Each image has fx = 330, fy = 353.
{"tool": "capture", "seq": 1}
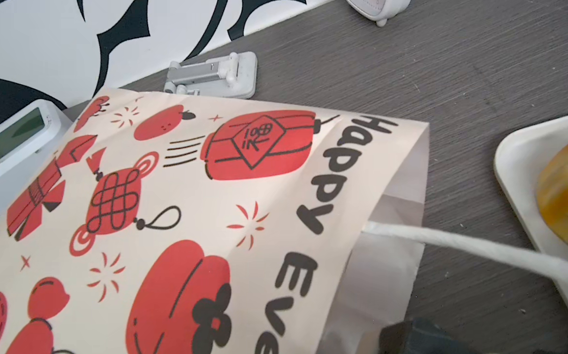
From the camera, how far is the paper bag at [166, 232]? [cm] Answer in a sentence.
It's roughly 15 cm from the lens.
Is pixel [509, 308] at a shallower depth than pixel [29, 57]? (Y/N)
Y.
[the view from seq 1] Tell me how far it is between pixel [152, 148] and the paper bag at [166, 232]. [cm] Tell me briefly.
~6 cm
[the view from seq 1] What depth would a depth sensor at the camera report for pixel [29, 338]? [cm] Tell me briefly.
Around 15 cm.
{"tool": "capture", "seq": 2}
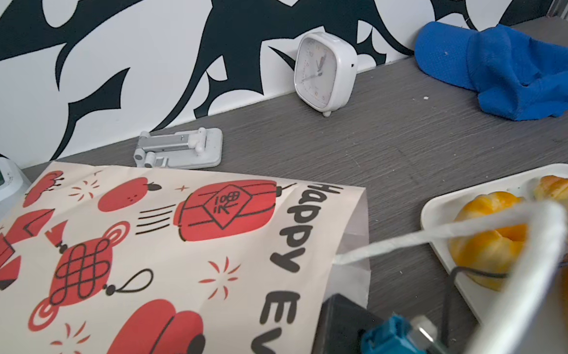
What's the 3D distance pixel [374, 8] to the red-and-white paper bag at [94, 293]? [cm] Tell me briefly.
Around 56 cm, point to point.
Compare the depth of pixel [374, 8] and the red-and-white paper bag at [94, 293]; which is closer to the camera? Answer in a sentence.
The nearer one is the red-and-white paper bag at [94, 293].
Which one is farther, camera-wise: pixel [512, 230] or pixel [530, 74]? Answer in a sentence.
Pixel [530, 74] lies farther out.
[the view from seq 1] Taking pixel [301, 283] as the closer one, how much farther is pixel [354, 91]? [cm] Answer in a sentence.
That's about 25 cm.
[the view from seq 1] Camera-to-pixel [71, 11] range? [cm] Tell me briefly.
Roughly 42 cm from the viewpoint.
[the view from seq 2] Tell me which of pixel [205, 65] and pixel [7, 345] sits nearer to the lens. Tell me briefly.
Going with pixel [7, 345].
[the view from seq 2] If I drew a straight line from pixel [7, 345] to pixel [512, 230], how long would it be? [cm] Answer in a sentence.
I'd say 38 cm.
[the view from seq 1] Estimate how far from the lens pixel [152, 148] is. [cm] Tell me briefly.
About 20 cm.
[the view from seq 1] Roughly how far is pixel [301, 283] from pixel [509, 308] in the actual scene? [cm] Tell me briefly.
roughly 21 cm
